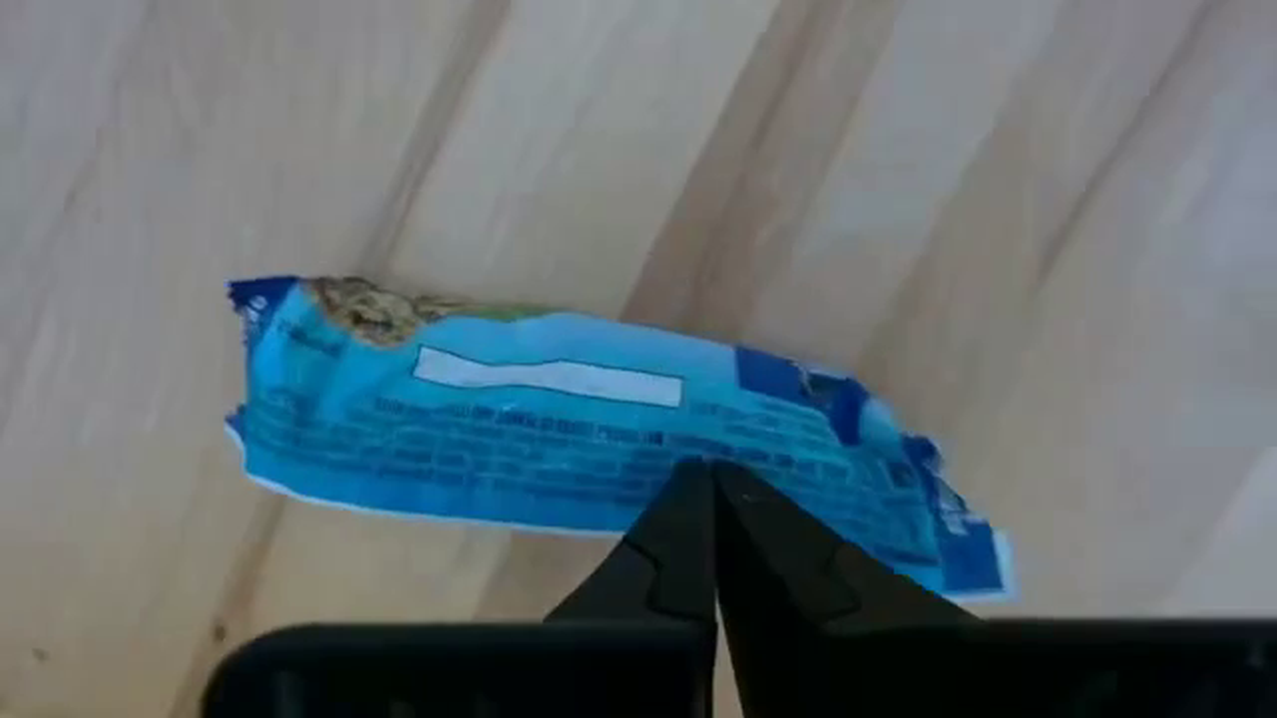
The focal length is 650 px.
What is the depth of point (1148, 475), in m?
0.150
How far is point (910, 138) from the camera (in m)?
0.129
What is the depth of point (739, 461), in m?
0.113
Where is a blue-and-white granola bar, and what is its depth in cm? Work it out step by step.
Location: (537, 417)
Edge pixels: (604, 533), (635, 325)
Apparent size = sqrt((635 - 604)^2 + (533 - 325)^2) = 210 px
Real size: about 3.9 cm
Depth = focal length * real size / apparent size = 650 * 3.9 / 210 = 12.1 cm
